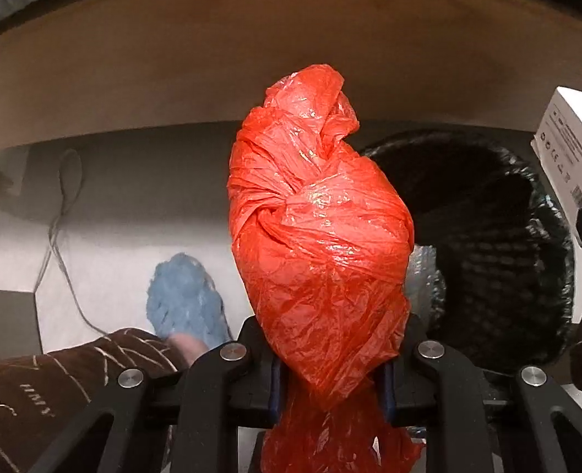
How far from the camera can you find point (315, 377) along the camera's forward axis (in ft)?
0.235

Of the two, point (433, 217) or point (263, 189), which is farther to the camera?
point (433, 217)

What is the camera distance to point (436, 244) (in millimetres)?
454

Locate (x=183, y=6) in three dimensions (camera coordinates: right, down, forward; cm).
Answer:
(-6.5, -12.6, 15.2)

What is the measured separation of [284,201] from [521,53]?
0.213 metres

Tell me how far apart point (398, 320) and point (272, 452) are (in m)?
0.057

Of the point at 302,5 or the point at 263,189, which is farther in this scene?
the point at 302,5

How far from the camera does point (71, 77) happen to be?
20.2 centimetres

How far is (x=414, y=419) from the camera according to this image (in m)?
0.064

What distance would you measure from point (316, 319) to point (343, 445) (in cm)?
4.3

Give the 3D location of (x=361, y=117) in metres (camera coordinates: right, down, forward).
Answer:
(0.061, -0.105, 0.281)

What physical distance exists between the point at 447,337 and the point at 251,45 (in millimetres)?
427

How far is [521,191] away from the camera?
10.73 inches

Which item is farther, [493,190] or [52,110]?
[493,190]

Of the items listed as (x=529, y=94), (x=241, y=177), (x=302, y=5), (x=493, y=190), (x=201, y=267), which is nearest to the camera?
(x=241, y=177)

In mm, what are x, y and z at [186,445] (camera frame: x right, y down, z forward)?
(-20, 39, 52)

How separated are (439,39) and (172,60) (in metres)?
0.179

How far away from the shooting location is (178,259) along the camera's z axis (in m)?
0.499

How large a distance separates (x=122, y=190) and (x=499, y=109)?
0.570 metres

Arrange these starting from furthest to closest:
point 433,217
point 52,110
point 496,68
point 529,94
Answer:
point 433,217, point 52,110, point 529,94, point 496,68

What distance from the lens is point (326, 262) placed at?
0.250ft

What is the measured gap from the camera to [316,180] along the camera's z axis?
3.72 inches

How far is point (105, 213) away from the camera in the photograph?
0.540 meters
